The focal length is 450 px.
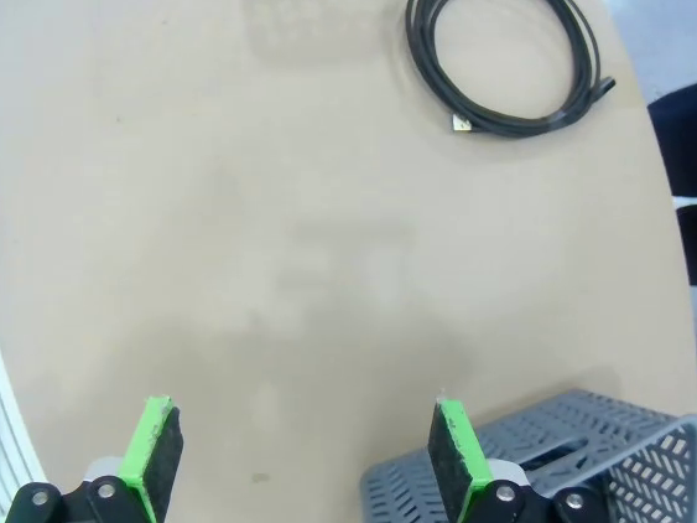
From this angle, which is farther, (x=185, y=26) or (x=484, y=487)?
(x=185, y=26)

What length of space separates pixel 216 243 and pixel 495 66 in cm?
25.0

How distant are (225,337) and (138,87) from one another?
19.9cm

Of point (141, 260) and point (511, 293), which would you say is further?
point (511, 293)

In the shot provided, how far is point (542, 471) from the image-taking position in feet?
0.711

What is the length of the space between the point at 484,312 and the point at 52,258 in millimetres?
327

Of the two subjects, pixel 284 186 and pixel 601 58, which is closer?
pixel 284 186

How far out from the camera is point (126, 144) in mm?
298

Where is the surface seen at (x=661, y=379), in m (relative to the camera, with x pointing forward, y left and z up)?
(0.331, -0.285, -0.104)

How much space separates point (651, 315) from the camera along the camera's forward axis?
0.330 meters

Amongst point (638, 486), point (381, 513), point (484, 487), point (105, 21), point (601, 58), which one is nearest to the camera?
point (484, 487)

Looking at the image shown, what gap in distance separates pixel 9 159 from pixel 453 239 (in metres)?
0.360

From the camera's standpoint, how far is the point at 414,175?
314 millimetres

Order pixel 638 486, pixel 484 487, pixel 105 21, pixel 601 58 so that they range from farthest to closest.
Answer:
pixel 601 58 > pixel 105 21 > pixel 638 486 > pixel 484 487

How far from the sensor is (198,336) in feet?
0.985

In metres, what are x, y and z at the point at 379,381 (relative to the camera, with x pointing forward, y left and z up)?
(0.310, -0.022, -0.084)

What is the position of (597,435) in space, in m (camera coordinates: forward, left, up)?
(0.230, -0.151, -0.104)

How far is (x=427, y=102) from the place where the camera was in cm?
31.6

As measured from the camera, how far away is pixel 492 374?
31.7 centimetres

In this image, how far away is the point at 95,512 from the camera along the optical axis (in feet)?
0.252

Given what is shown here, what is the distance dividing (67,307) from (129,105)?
0.157 meters

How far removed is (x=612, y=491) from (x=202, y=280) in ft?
1.231

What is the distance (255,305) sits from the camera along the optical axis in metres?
0.304
